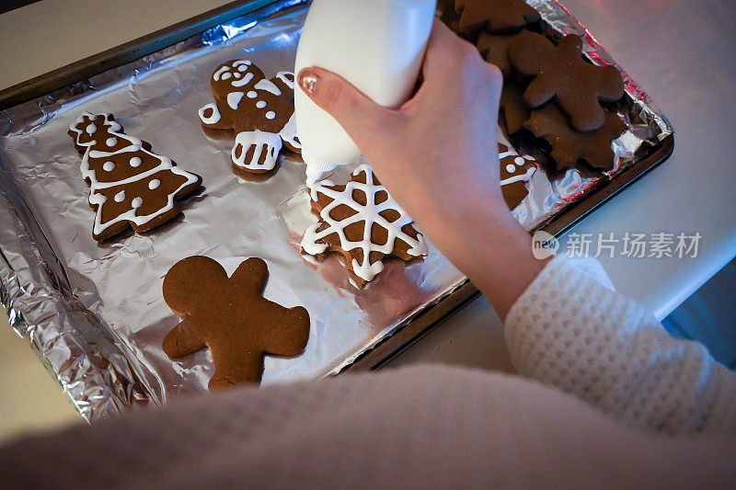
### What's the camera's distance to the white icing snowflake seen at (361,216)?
429 millimeters

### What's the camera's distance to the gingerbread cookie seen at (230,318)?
396 millimeters

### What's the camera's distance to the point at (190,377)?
385 millimeters

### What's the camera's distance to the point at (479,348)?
402 millimeters

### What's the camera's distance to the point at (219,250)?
428 millimeters

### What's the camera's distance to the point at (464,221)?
331 millimeters

